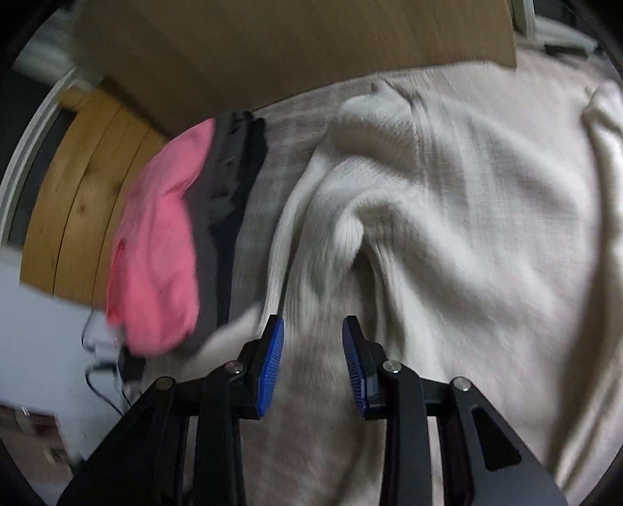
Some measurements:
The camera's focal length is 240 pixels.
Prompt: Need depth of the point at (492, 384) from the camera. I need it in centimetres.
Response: 8.5

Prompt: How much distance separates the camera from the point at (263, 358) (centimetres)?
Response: 8.6

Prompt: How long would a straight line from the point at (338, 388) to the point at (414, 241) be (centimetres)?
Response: 9.5

